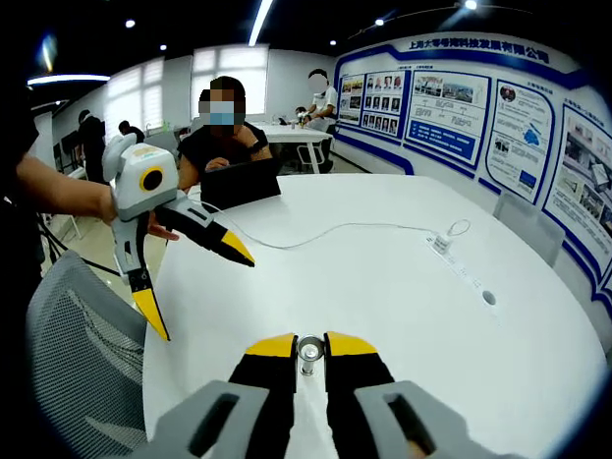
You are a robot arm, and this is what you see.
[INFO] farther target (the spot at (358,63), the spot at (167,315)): spot at (358,63)
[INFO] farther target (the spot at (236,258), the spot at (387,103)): spot at (387,103)
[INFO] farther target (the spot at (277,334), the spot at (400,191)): spot at (400,191)
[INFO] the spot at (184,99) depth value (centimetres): 311.9
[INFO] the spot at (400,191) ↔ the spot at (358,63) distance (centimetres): 368.8
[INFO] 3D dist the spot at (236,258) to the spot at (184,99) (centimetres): 467.6
